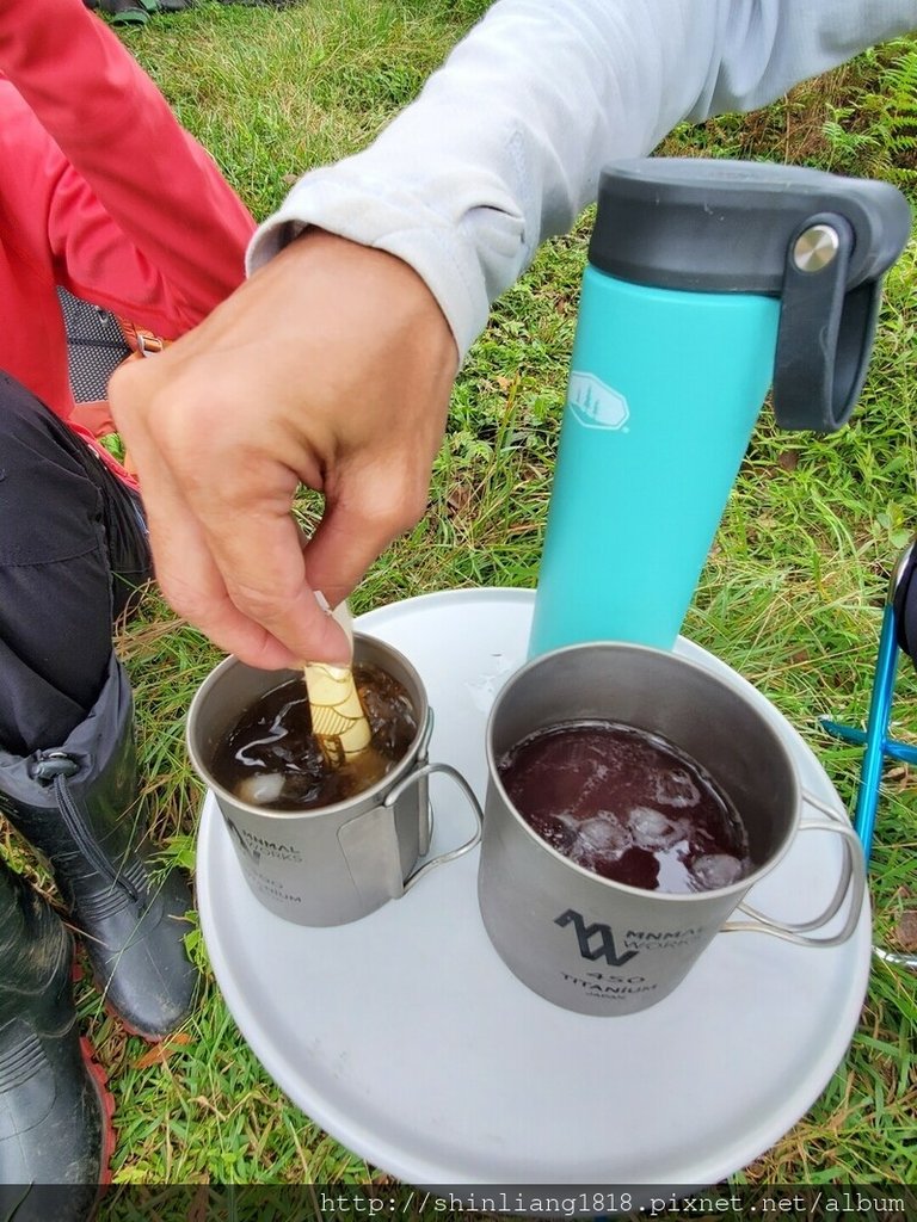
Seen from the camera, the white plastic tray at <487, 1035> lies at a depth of 27.5 centimetres.
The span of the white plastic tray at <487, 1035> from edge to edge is 20.6 centimetres.
